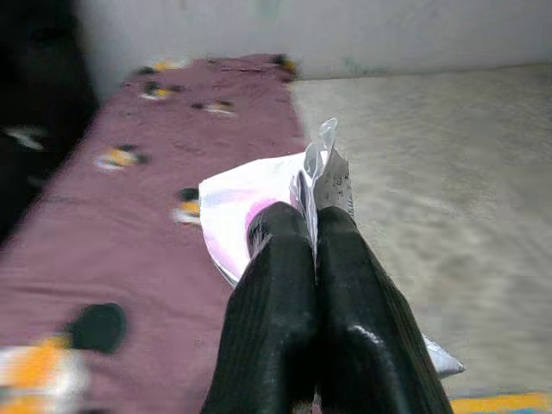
- Does the spot at (153, 297) appear deeper in the image than the spot at (498, 108)?
= No
- Does the spot at (160, 108) appear deeper in the image than the spot at (205, 312)?
= Yes
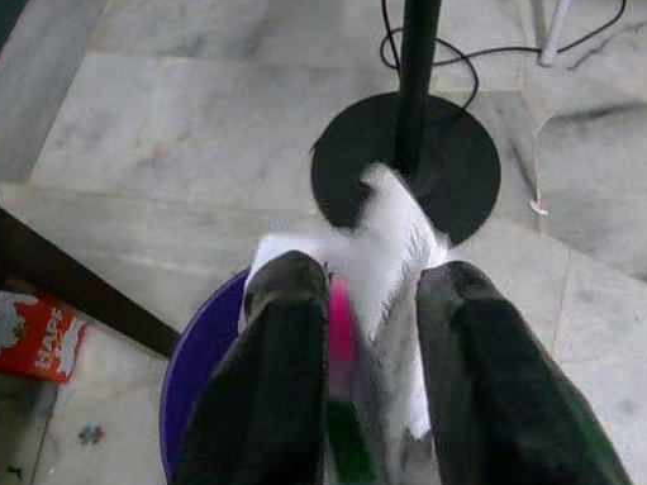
- Does the spot at (44, 270) appear deeper in the image than the spot at (62, 22)?
= No
- Does the spot at (33, 236) appear deeper in the image than the spot at (633, 58)?
= No
